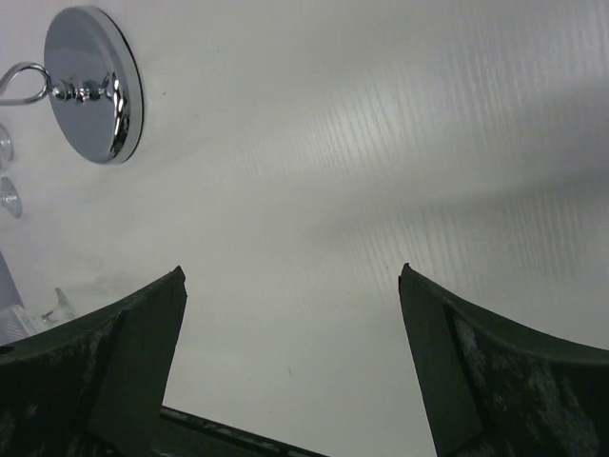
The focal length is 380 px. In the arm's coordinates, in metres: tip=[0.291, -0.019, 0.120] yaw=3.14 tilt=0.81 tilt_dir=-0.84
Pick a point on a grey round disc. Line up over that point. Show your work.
Grey round disc: pixel (86, 47)
Spot straight below the gripper: (396, 219)
Offset right in the image: about -0.293 m
Offset up in the image: about 0.126 m
Image right, in the arm's axes = (cos(yaw), sin(yaw)) = (cos(3.14), sin(3.14)) = (-1.000, 0.002)
Image up, in the arm's axes = (-sin(yaw), cos(yaw)) = (-0.002, -1.000)
Move = offset right * image right + offset up * image up = -0.293 * (-1.000, 0.002) + 0.126 * (-0.002, -1.000) = (0.293, -0.127) m
Target = tip + move = (0.291, -0.019) + (0.293, -0.127) = (0.584, -0.146) m
Distance to move = sqrt(0.293^2 + (-0.127)^2) = 0.319 m
Lined up before the move (within 0.02 m)? 0.319 >= 0.02, so no
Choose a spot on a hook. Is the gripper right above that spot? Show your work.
Hook: pixel (26, 66)
Spot straight below the gripper: (396, 219)
Offset right in the image: about -0.305 m
Offset up in the image: about 0.107 m
Image right, in the arm's axes = (cos(yaw), sin(yaw)) = (cos(3.14), sin(3.14)) = (-1.000, 0.002)
Image up, in the arm's axes = (-sin(yaw), cos(yaw)) = (-0.002, -1.000)
Move = offset right * image right + offset up * image up = -0.305 * (-1.000, 0.002) + 0.107 * (-0.002, -1.000) = (0.305, -0.108) m
Target = tip + move = (0.291, -0.019) + (0.305, -0.108) = (0.596, -0.127) m
Distance to move = sqrt(0.305^2 + (-0.108)^2) = 0.324 m
Lined up (within 0.02 m)? 0.324 >= 0.02, so no
